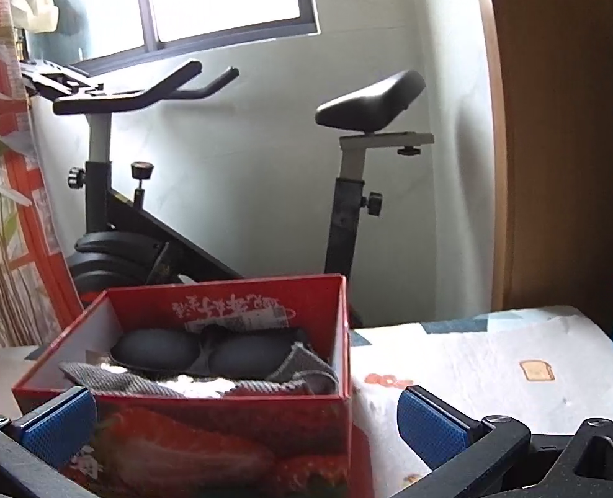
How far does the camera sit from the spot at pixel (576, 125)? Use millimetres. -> 605 millimetres.
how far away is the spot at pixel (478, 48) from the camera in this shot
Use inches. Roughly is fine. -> 27 inches.
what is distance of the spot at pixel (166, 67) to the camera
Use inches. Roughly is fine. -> 46 inches.
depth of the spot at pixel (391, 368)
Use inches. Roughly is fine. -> 22 inches.
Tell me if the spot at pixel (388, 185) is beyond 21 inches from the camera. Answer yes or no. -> Yes.
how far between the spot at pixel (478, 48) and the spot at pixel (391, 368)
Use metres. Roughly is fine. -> 0.54 metres.
